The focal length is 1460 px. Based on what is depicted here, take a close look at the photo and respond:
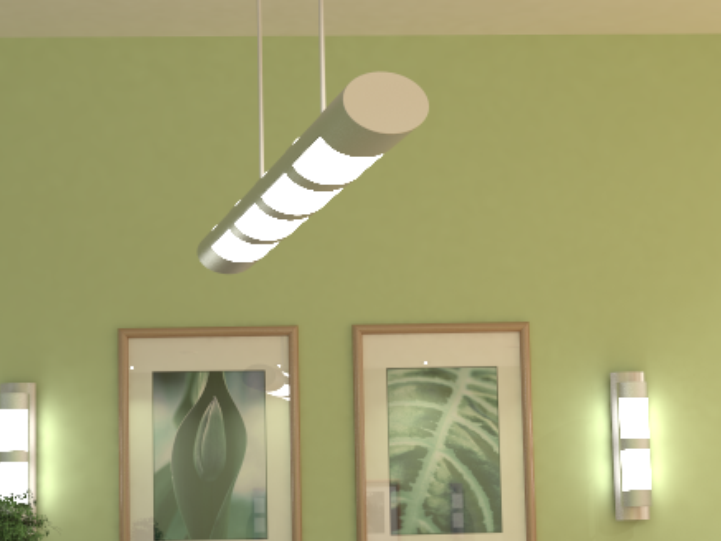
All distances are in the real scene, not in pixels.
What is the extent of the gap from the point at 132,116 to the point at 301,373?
1219 mm

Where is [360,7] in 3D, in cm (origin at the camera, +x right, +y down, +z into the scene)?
(0, -99, 567)

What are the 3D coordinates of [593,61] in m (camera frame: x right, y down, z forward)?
(0.94, -0.84, 5.99)

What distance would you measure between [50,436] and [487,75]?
2245 millimetres

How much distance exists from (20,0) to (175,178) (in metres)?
0.87

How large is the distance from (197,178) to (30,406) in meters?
1.10

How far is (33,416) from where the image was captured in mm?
5604

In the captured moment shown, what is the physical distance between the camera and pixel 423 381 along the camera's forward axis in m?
5.71

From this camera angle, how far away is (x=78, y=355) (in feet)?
18.6

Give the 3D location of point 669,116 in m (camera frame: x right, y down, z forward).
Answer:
(1.24, -0.62, 5.96)

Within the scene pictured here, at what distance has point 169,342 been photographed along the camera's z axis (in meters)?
5.70

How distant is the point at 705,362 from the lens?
5774mm

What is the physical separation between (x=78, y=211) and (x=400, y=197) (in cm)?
126

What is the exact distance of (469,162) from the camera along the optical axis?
5891 mm

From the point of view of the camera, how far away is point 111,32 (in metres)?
5.88

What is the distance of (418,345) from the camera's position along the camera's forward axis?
18.8 ft

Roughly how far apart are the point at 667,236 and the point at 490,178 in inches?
29.2

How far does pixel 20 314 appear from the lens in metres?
5.71
